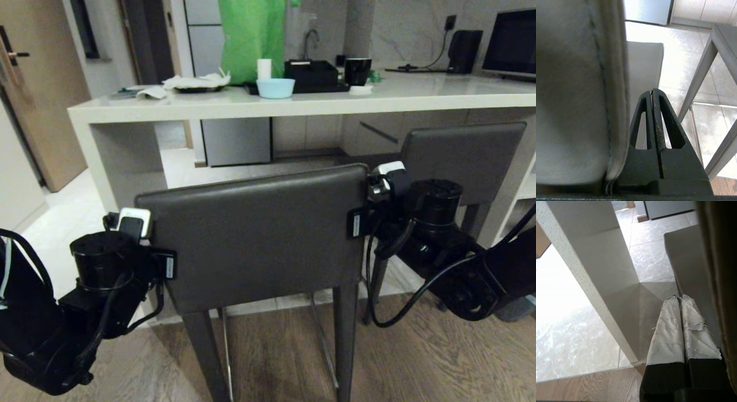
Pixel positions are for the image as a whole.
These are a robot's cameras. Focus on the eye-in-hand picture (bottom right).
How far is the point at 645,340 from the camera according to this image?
2.910 ft

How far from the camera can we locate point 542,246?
218.8 centimetres

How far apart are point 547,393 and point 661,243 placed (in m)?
1.183

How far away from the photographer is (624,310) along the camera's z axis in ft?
2.539

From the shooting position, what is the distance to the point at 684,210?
1.651 m

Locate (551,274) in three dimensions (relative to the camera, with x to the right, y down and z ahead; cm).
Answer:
(-68.9, -22.0, 160.7)

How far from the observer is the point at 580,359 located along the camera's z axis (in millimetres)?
940

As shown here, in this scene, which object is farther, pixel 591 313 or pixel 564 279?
pixel 564 279

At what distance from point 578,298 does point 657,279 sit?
55.2 cm

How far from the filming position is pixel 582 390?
833 millimetres

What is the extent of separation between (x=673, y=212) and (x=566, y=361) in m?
1.552

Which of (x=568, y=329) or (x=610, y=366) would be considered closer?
(x=610, y=366)

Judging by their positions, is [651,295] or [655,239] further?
[655,239]

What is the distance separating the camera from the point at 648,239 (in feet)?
4.947

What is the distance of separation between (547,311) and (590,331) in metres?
0.429

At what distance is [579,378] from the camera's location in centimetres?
87.4

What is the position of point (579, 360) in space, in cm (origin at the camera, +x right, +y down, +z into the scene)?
(-27.7, 29.3, 93.8)
